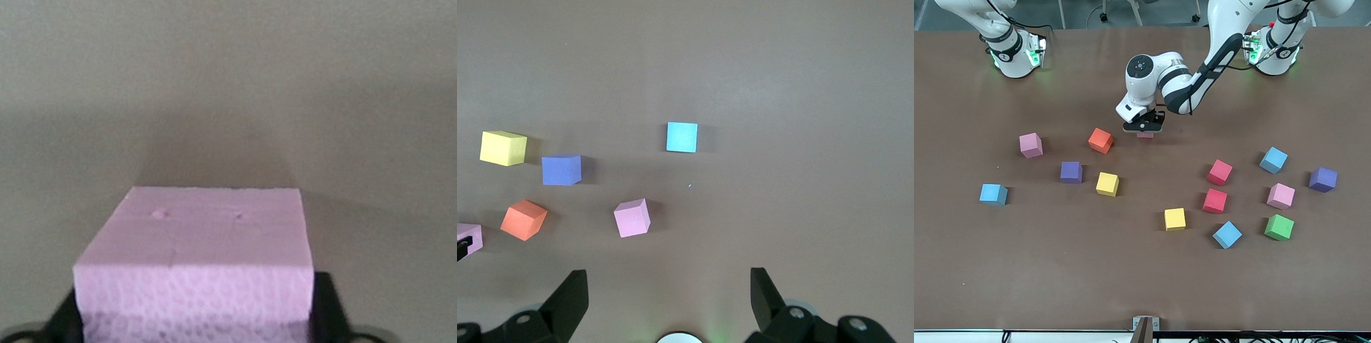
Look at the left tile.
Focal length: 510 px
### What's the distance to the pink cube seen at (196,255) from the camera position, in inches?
approximately 5.2 in

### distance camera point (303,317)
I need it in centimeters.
approximately 12.8 cm

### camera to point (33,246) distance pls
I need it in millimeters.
approximately 192 mm

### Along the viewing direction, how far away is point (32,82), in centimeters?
approximately 17.5 cm

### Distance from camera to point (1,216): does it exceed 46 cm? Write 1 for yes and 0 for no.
0

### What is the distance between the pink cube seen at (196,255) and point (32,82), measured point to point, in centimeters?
approximately 9.1 cm

